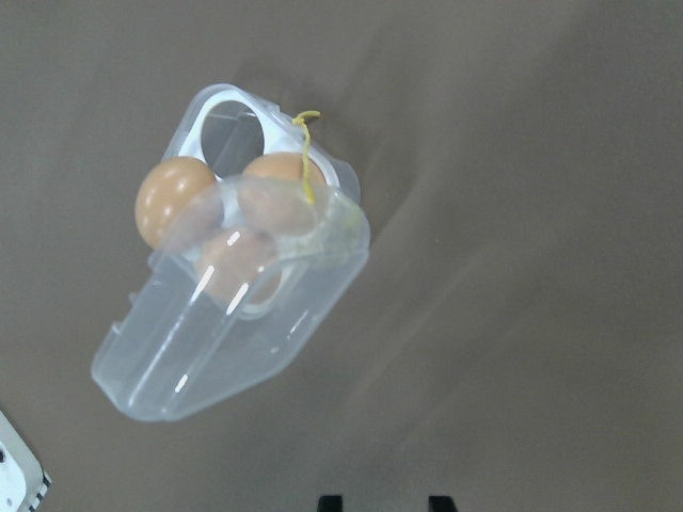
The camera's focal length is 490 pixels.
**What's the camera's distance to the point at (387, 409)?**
approximately 27.9 cm

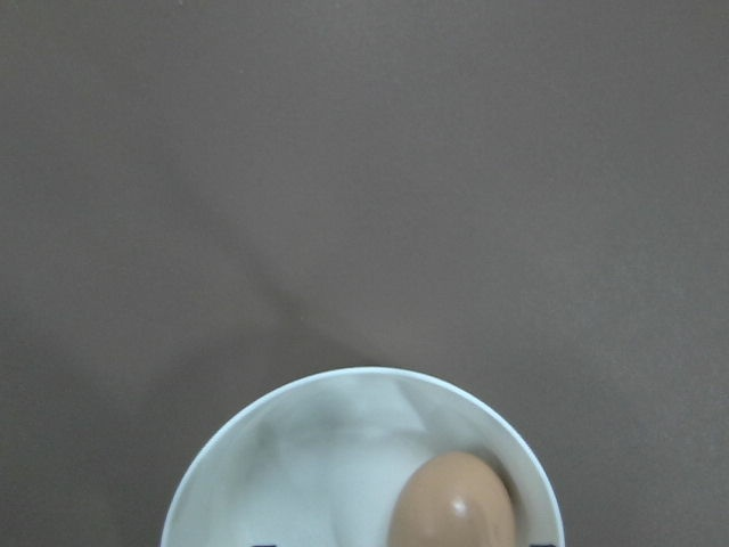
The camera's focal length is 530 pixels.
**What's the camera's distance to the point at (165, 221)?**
approximately 19.4 cm

